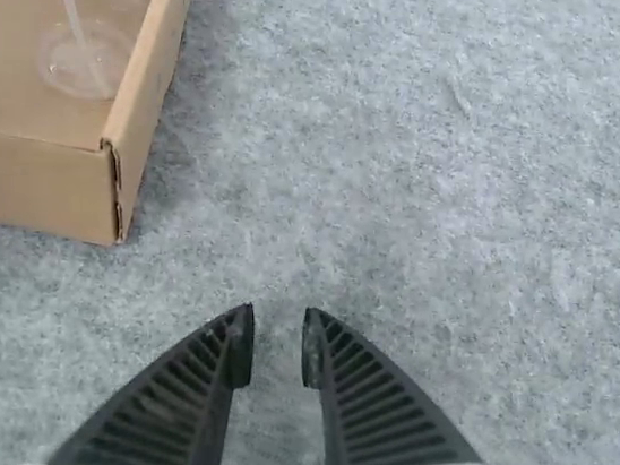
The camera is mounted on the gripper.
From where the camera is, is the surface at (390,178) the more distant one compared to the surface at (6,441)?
yes
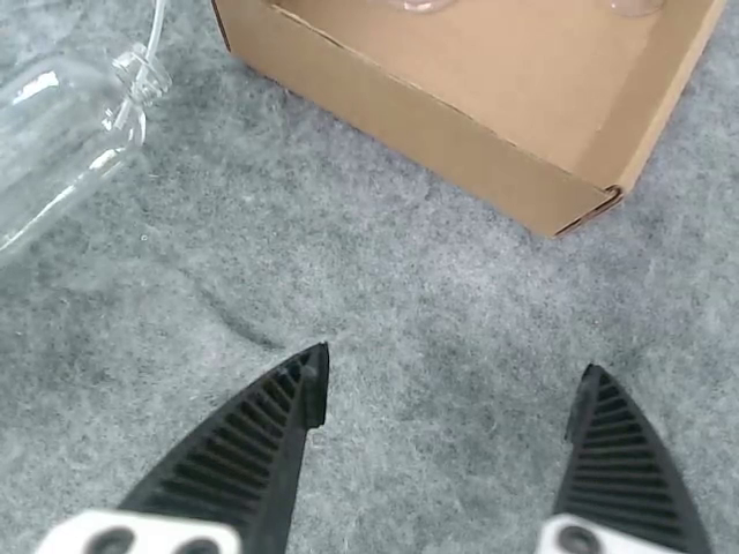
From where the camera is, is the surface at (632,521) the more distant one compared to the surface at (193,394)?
no
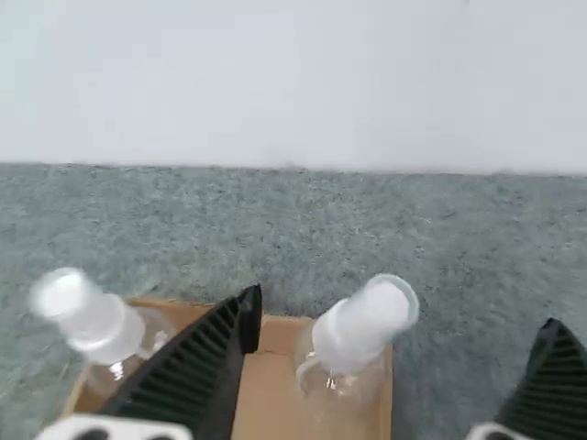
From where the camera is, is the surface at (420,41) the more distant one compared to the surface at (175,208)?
no
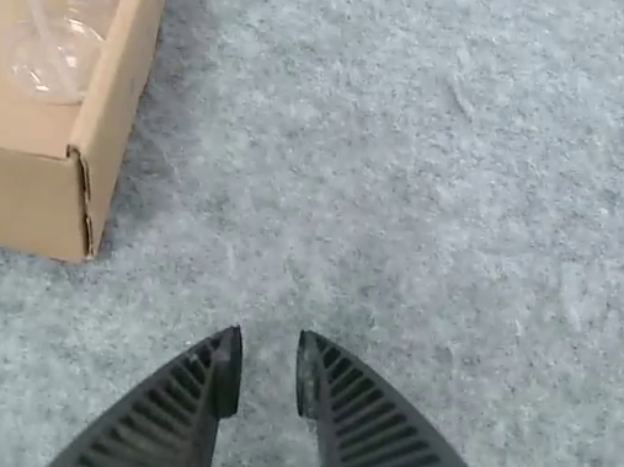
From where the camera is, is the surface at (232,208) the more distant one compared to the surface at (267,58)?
no
